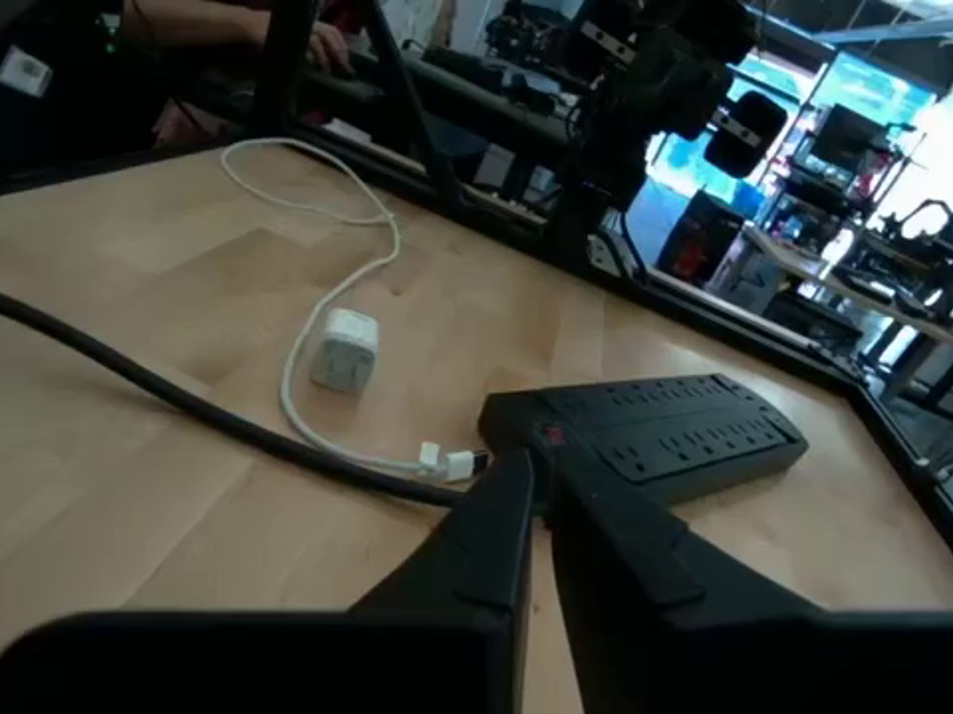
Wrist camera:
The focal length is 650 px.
**Imagine showing someone this image flipped left-to-right; which object would they see farther left, the black power strip @ <681, 433> or the small white cube-shaped charger block @ <342, 365>?**
the black power strip

**If a sheet were pulled sideways across the picture so it covered the black power strip @ <681, 433> before the small white cube-shaped charger block @ <342, 365>, which side would it come from, right or left?**
right

